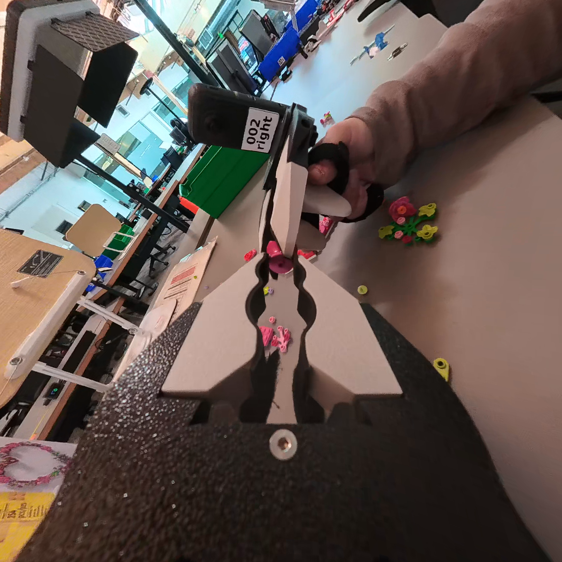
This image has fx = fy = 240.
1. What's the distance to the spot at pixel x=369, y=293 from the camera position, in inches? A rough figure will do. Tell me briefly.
8 in.
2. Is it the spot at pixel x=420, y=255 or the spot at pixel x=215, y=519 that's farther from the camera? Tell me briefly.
The more distant is the spot at pixel x=420, y=255.
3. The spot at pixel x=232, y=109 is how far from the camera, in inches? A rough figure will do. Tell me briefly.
The camera is 8 in from the spot at pixel x=232, y=109.
